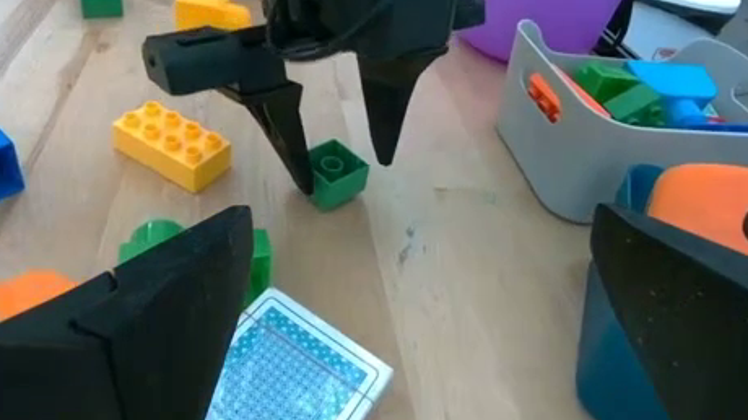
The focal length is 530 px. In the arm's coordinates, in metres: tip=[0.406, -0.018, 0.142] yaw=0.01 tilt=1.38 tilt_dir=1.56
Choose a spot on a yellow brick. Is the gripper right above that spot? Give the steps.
Yellow brick: at (160, 139)
Spot straight below the gripper: below the image
Error right in the image ≈ -0.118 m
Error up in the image ≈ 0.171 m
Image right, in the arm's axes = (cos(yaw), sin(yaw)) = (cos(0.01), sin(0.01)) = (1.000, 0.010)
Image up, in the arm's axes = (-sin(yaw), cos(yaw)) = (-0.010, 1.000)
Move = error right × image right + error up × image up = -0.118 × (1.000, 0.010) + 0.171 × (-0.010, 1.000) = (-0.120, 0.170) m
Target = tip + move = (0.406, -0.018) + (-0.120, 0.170) = (0.286, 0.152) m
Distance to move = √((-0.120)² + 0.170²) = 0.208 m
Lined up (within 0.02 m)? 0.208 ≥ 0.02, so no
